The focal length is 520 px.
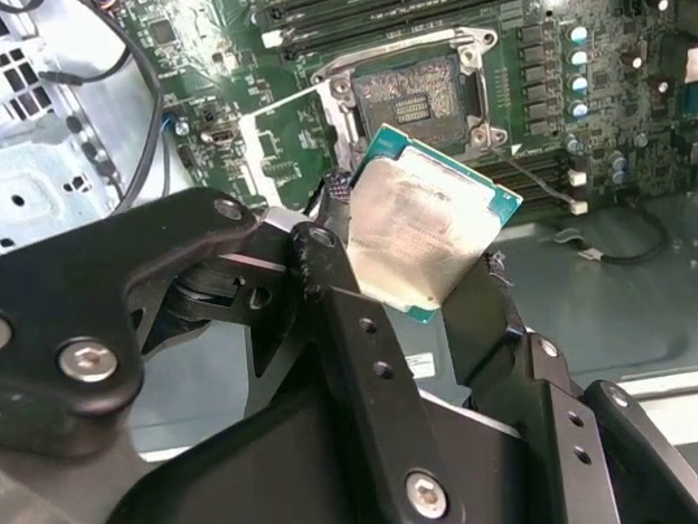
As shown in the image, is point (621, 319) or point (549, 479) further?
point (621, 319)

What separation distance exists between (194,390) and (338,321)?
8.96 inches

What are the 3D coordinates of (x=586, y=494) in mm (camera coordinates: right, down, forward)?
(36, 35, 74)

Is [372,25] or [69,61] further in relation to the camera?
[69,61]

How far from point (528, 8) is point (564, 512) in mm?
262

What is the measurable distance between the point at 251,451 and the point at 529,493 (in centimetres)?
4.4

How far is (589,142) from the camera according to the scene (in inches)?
11.79

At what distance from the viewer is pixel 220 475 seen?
0.06 m

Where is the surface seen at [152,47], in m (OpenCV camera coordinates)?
(-0.107, -0.117, 0.287)

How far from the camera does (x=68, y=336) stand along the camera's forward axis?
6.3 cm

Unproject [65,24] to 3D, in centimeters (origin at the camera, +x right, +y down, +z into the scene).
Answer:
(-15.8, -13.3, 29.5)

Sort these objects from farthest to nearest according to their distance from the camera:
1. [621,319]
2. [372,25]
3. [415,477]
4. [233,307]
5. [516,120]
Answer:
[516,120], [372,25], [621,319], [233,307], [415,477]

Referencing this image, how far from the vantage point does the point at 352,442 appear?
0.07 meters

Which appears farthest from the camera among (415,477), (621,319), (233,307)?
(621,319)

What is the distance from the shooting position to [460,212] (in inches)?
5.55

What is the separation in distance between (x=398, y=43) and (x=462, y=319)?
186mm

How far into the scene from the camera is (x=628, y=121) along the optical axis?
0.29 metres

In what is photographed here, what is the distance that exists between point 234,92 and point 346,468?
0.885 feet

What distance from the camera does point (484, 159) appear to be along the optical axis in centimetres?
30.9

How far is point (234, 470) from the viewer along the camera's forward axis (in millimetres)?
60

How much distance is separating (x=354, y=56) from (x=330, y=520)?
26.2 centimetres

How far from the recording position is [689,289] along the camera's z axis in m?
0.25

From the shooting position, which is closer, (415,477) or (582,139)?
(415,477)
